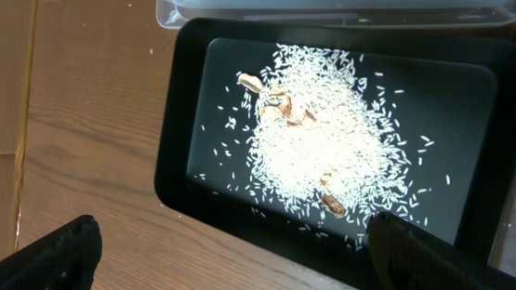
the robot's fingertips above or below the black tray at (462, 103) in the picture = Below.
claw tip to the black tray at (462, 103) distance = 22 cm.
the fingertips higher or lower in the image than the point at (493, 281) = Higher.
